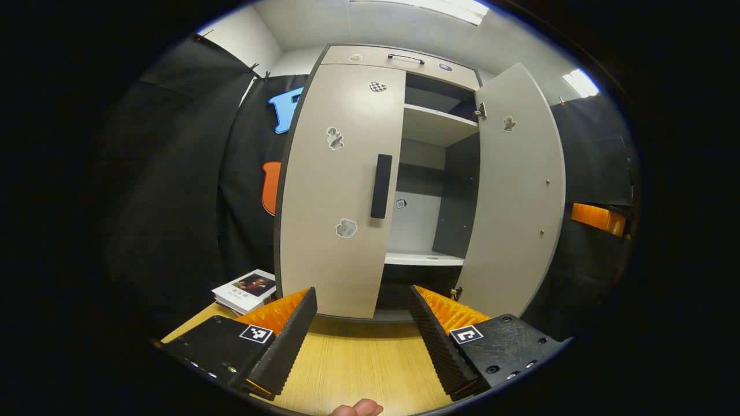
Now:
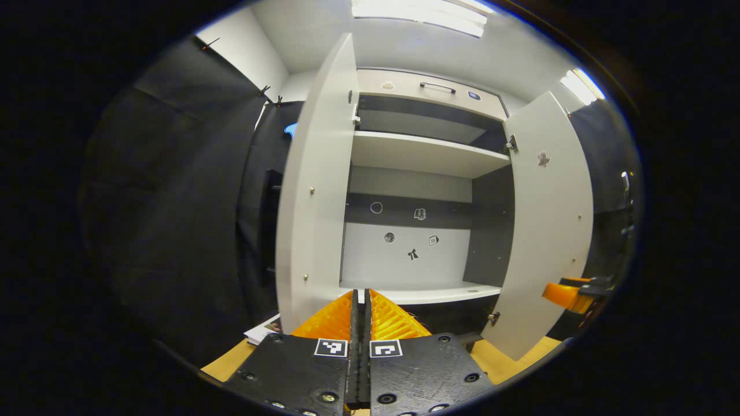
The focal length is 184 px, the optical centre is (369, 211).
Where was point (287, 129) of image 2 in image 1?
[271, 100]
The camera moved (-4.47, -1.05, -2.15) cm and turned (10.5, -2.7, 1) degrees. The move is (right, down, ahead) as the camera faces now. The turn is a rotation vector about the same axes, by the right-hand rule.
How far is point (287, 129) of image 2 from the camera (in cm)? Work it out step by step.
In image 1: (271, 100)
Lens distortion: too large to triangulate
Estimated depth ≈ 70.2 cm
